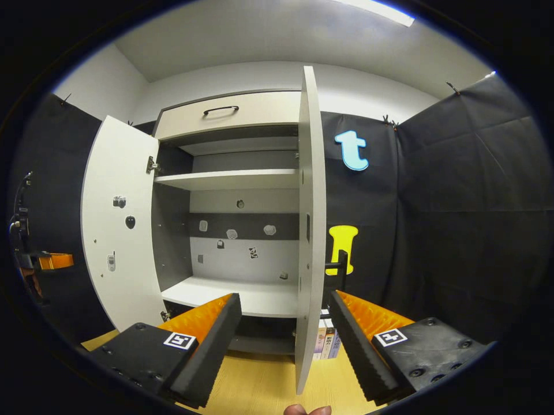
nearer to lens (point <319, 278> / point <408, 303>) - Point <319, 278>.
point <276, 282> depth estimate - 626 mm.
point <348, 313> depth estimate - 87 mm.
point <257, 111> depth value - 383 mm.
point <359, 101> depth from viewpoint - 790 mm.
